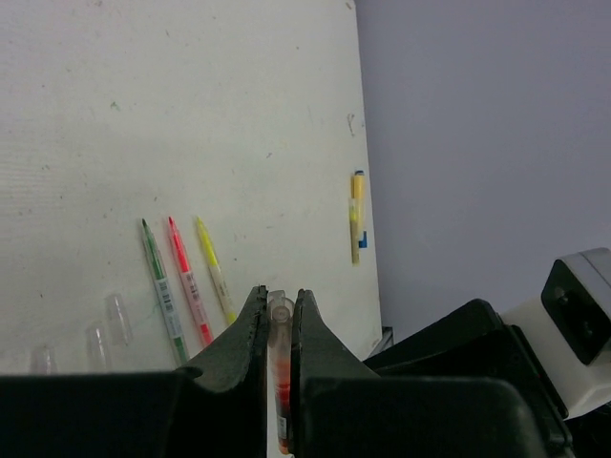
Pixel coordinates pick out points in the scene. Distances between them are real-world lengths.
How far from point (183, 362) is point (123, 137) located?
173 millimetres

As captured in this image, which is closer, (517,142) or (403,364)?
(403,364)

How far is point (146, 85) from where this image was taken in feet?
0.91

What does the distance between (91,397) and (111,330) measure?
243 millimetres

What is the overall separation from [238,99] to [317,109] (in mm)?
201

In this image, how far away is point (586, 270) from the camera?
16.4 centimetres

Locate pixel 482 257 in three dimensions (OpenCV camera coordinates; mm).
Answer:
(341, 50, 739)

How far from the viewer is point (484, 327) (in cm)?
19.7

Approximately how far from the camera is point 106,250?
0.24 metres

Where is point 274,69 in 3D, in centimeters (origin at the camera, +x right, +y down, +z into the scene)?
(-4.5, -19.6, 44.7)

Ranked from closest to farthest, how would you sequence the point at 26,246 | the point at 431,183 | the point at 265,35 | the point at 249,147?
the point at 26,246, the point at 249,147, the point at 265,35, the point at 431,183

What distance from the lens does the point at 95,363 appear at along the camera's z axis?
0.23 metres

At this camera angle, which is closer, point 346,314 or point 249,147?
point 249,147

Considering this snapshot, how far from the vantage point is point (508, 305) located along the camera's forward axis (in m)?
0.73

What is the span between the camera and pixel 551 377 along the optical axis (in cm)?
18.5

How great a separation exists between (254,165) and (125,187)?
0.16 metres

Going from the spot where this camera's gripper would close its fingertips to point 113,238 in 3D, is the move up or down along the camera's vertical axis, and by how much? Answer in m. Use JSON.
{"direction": "up", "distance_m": 0.020}

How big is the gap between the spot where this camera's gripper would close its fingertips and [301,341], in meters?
0.06

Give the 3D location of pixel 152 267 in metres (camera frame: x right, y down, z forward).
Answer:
(-0.116, 0.026, 0.271)

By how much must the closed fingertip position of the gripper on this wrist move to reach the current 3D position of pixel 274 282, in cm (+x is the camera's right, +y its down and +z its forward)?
(-3.4, 3.4, 27.6)

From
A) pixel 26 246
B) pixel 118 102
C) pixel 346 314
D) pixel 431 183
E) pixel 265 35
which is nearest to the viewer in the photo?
pixel 26 246

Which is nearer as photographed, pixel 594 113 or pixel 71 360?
pixel 71 360

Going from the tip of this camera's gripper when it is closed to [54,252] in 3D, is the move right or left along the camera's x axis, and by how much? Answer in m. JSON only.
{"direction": "left", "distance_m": 0.141}

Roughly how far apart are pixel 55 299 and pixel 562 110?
2.580 feet

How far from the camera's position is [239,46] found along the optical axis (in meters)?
0.39

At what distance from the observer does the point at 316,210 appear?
0.53 meters

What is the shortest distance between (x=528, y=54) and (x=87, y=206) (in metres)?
0.76
